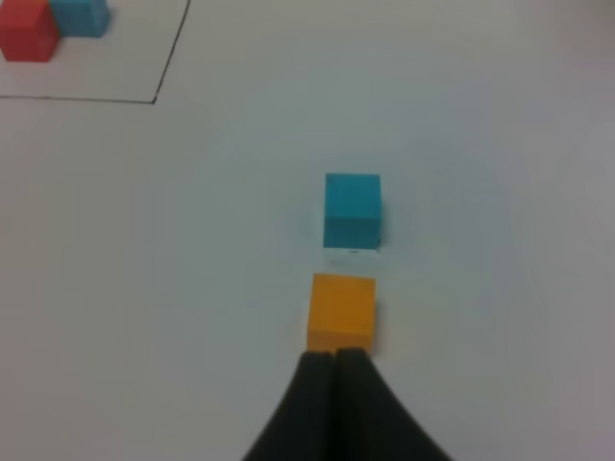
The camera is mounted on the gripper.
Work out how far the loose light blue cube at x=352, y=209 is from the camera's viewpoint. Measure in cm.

40.8cm

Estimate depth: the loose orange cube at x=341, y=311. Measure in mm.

361mm

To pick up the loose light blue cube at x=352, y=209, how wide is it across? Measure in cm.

4.0cm

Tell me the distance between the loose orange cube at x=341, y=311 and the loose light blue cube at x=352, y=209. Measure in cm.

8.0cm

